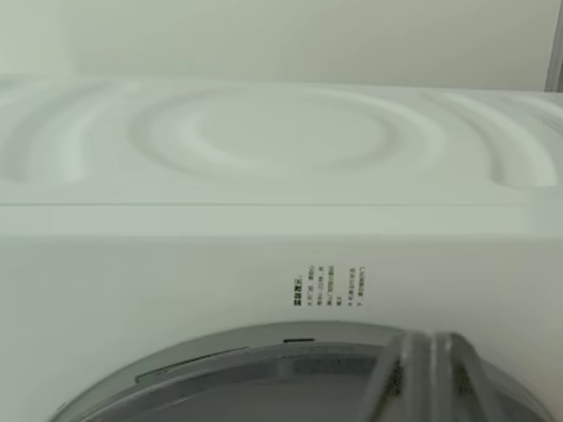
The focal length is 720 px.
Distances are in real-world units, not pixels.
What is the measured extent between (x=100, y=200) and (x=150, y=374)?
11.3 centimetres

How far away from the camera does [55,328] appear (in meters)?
0.45

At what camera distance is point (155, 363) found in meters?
0.45

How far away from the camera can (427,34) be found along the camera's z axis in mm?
963

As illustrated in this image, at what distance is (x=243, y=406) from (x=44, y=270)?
5.50 inches

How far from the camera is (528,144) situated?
2.025 feet

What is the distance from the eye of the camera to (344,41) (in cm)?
97.3

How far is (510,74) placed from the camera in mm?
976

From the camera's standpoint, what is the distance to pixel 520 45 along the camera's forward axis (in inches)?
37.87

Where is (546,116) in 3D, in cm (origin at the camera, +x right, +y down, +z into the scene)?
(26.7, -9.8, 71.8)

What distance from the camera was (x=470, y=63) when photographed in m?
0.97

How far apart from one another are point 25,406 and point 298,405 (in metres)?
0.17

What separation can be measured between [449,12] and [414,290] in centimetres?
60.7

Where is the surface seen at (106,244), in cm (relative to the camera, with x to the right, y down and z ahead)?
(-10.0, 2.1, 43.6)

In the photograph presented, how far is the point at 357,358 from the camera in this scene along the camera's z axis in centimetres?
42.1

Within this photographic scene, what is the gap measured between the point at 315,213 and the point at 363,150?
0.15m

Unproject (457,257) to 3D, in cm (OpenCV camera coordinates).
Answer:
(10.7, 2.7, 43.3)
